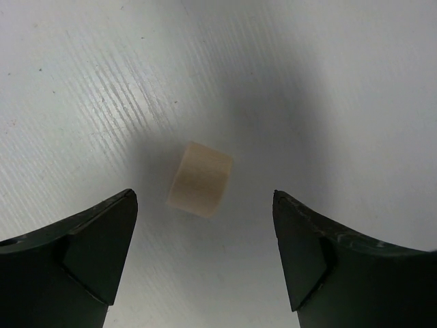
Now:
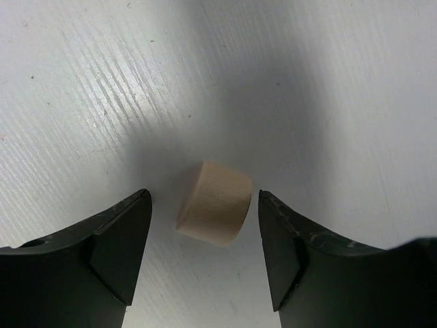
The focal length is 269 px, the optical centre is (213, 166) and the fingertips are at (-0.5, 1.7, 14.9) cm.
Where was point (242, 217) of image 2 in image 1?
[222, 188]
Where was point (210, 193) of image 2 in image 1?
[194, 167]
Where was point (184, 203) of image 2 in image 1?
[172, 178]
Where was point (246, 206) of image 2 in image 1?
[225, 178]
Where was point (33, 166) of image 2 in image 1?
[39, 147]
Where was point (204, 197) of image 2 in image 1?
[189, 169]
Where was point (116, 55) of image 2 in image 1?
[112, 50]
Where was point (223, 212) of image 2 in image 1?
[206, 183]
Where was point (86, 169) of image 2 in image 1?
[86, 149]
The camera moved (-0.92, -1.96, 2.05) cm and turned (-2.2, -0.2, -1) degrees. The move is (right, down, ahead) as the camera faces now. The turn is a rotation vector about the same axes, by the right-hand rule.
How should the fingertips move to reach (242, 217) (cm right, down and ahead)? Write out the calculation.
Match in image 1: (222, 188)
Lens distortion: small
Without the rotation = (222, 188) rotated by (2.2, 0.2, 1) degrees = (223, 178)
Parallax in y = 178 - 217 = -39 px
Pixels from centre = 178 - 166 = 12 px
Depth = (focal length * move down - pixels from centre * move ahead) / parallax = (269 * (-1.96) - 12 * 2.05) / (-39) = (-527.24 - 24.6) / (-39) = -551.84 / (-39) = 14.1 cm
Right of the camera = (x - centre x) * depth / focal length = (242 - 213) * 14.1 / 269 = 1.5 cm
Down from the camera = (y - centre y) * depth / focal length = (217 - 166) * 14.1 / 269 = 2.7 cm
Offset = (right, down, depth) - fingertips = (1.5, 2.7, 14.1) - (-0.5, 1.7, 14.9) = (2.0, 1.0, -0.8) cm
Between the fingers? maybe
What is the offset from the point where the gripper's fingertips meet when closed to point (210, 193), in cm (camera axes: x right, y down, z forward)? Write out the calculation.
Match in image 1: (194, 167)
Lens distortion: small
Without the rotation = (194, 167) rotated by (2.2, 0.2, 1) degrees = (195, 156)
Parallax in y = 156 - 193 = -37 px
Pixels from centre = 156 - 166 = -10 px
Depth = (focal length * move down - pixels from centre * move ahead) / parallax = (269 * (-1.96) - (-10) * 2.05) / (-37) = (-527.24 - (-20.5)) / (-37) = -506.74 / (-37) = 13.7 cm
Right of the camera = (x - centre x) * depth / focal length = (210 - 213) * 13.7 / 269 = -0.2 cm
Down from the camera = (y - centre y) * depth / focal length = (193 - 166) * 13.7 / 269 = 1.4 cm
Offset = (right, down, depth) - fingertips = (-0.2, 1.4, 13.7) - (-0.5, 1.7, 14.9) = (0.3, -0.3, -1.2) cm
Between the fingers? maybe
